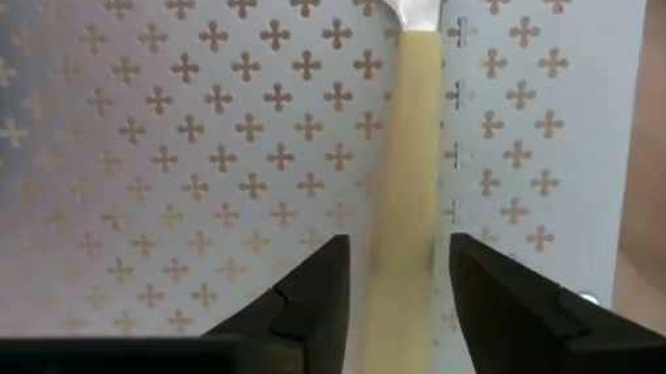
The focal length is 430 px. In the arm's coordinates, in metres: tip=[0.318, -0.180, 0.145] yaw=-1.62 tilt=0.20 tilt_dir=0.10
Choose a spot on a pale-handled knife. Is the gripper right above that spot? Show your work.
Pale-handled knife: pixel (404, 203)
Going straight down, the gripper lands at: (399, 252)
Gap right in the image ≈ 0.001 m
Gap up in the image ≈ 0.014 m
Image right, in the arm's axes = (cos(yaw), sin(yaw)) = (cos(-1.62), sin(-1.62)) = (-0.049, -0.999)
Image up, in the arm's axes = (-sin(yaw), cos(yaw)) = (0.999, -0.049)
Move = gap right × image right + gap up × image up = 0.001 × (-0.049, -0.999) + 0.014 × (0.999, -0.049) = (0.014, -0.002) m
New position = tip + move = (0.318, -0.180) + (0.014, -0.002) = (0.332, -0.182) m
Distance to move = √(0.014² + (-0.002)²) = 0.014 m
Lined up (within 0.02 m)? 0.014 < 0.02, so yes
